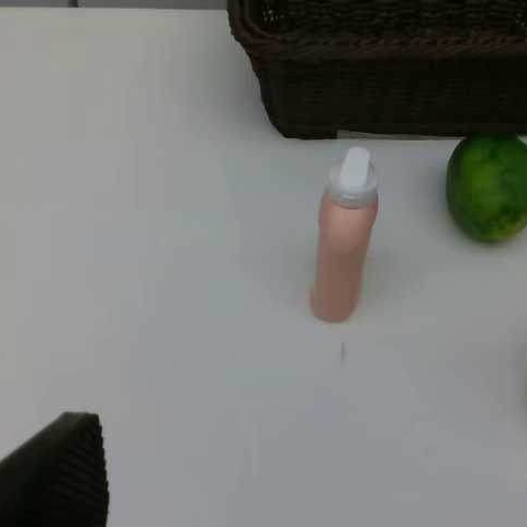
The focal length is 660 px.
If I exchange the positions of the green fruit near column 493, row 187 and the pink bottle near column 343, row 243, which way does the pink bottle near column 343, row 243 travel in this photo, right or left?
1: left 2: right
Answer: 2
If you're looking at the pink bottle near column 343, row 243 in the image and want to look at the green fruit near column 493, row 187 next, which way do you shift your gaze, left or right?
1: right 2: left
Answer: 1
